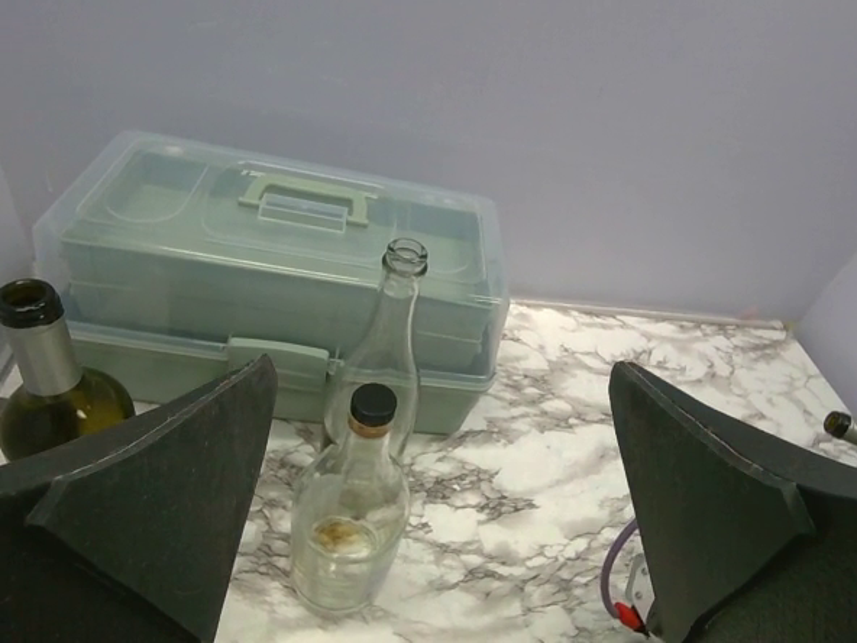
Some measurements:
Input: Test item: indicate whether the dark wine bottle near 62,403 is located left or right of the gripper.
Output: left
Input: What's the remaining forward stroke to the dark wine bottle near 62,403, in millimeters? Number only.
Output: 90
